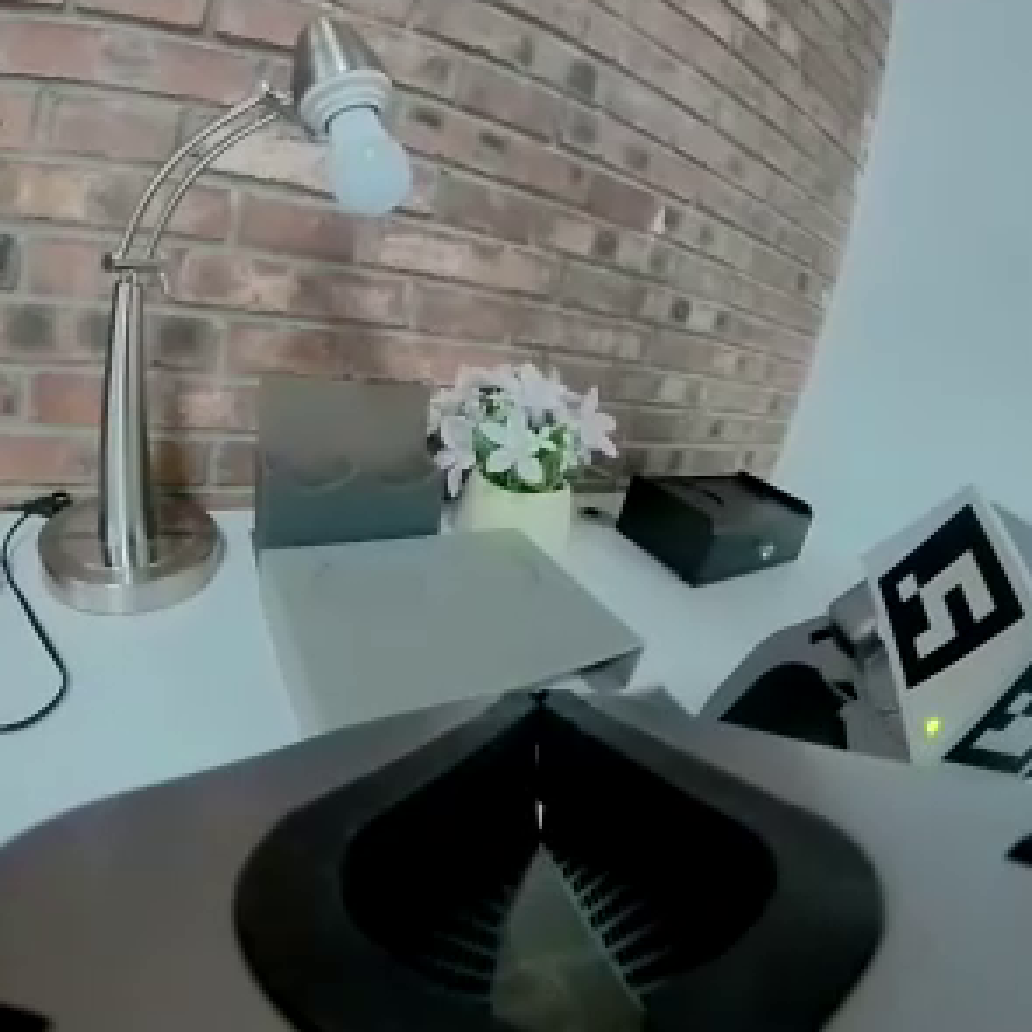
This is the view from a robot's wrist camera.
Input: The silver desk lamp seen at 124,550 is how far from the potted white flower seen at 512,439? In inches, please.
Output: approx. 13.4 in
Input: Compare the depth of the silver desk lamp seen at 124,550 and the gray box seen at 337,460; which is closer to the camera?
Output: the silver desk lamp
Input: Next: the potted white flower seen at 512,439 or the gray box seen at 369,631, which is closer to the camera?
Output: the gray box
